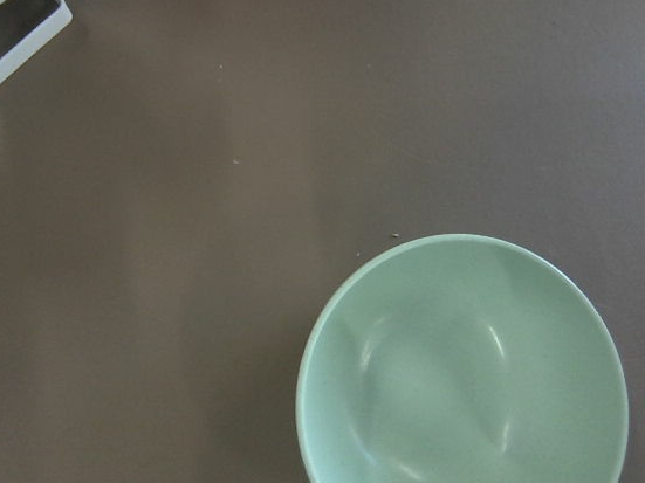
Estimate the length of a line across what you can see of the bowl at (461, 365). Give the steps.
Physical size ≈ 13.0 cm
Opposite edges: (303, 358), (618, 358)
Apparent size = 618 − 303 = 315 px
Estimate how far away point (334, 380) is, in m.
0.253
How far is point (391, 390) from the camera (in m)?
0.265
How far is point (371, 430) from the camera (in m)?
0.261
